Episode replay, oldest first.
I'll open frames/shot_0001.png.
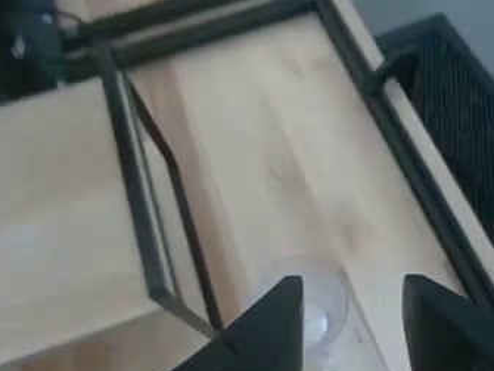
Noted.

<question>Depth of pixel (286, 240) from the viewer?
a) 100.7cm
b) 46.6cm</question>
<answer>b</answer>
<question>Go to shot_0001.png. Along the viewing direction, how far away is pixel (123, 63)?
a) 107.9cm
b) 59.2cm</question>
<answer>b</answer>
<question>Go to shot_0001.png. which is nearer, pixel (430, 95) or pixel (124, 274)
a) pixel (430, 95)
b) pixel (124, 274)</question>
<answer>b</answer>
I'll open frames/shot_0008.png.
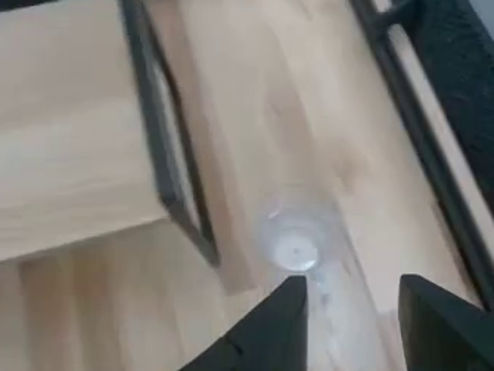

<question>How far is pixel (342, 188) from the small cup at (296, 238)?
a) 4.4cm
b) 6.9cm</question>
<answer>b</answer>
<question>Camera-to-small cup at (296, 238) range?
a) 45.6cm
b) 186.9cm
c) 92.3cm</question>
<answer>a</answer>
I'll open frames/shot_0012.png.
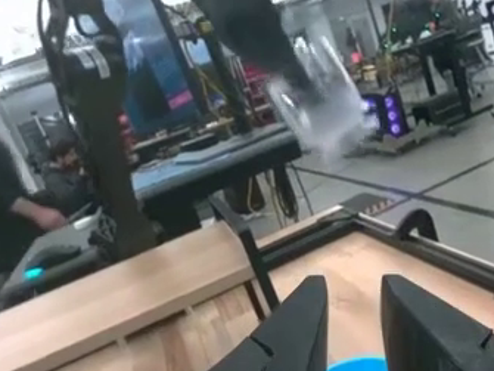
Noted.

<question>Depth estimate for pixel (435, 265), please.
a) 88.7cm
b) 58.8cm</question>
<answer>b</answer>
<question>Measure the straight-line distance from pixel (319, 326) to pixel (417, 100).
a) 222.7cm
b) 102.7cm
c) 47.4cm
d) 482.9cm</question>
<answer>d</answer>
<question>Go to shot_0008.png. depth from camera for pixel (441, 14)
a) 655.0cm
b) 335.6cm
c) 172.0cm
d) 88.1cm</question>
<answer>d</answer>
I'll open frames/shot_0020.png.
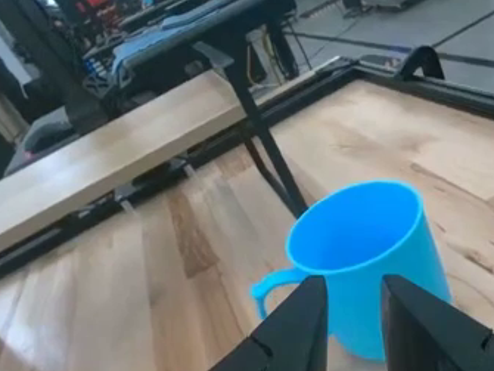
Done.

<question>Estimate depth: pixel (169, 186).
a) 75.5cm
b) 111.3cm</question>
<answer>a</answer>
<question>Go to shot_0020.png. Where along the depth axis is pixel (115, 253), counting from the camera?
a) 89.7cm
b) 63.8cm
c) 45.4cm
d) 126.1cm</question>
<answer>b</answer>
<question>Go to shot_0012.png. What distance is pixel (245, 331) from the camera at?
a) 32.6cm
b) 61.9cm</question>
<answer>b</answer>
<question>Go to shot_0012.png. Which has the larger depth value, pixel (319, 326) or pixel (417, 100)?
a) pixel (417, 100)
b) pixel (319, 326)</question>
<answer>a</answer>
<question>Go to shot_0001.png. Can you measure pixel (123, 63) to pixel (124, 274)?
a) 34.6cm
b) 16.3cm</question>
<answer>a</answer>
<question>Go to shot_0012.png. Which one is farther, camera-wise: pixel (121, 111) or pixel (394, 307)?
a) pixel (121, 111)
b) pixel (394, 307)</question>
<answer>a</answer>
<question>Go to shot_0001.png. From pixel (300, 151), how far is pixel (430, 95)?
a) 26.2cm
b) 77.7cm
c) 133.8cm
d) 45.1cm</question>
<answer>d</answer>
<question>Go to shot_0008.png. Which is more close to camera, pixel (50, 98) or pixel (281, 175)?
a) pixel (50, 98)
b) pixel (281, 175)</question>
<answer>a</answer>
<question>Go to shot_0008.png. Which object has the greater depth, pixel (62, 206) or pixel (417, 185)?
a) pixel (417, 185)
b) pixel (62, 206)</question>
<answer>a</answer>
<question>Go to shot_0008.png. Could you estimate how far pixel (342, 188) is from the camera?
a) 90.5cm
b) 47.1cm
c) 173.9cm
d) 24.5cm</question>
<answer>b</answer>
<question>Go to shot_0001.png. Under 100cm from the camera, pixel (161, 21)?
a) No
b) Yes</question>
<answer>b</answer>
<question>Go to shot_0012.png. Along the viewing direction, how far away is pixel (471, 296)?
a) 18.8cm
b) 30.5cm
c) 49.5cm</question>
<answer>c</answer>
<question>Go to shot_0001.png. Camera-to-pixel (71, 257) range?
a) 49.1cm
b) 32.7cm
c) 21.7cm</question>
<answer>b</answer>
